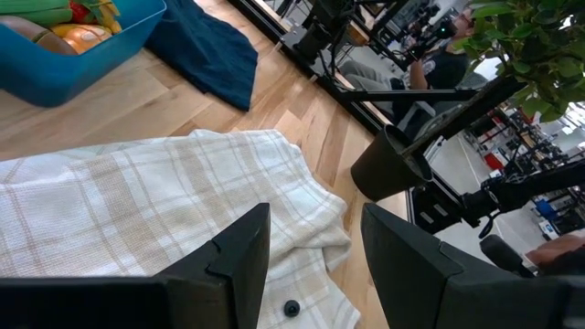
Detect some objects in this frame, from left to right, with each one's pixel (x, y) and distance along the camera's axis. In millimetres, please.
1. blue plastic bin: [37, 76]; 223 mm
2. orange toy vegetable: [81, 37]; 282 mm
3. red toy vegetable: [81, 15]; 302 mm
4. white plaid cloth: [139, 207]; 228 mm
5. dark blue cloth: [214, 57]; 458 mm
6. black round button: [292, 308]; 285 mm
7. black plant pot: [380, 172]; 492 mm
8. green potted plant: [539, 45]; 347 mm

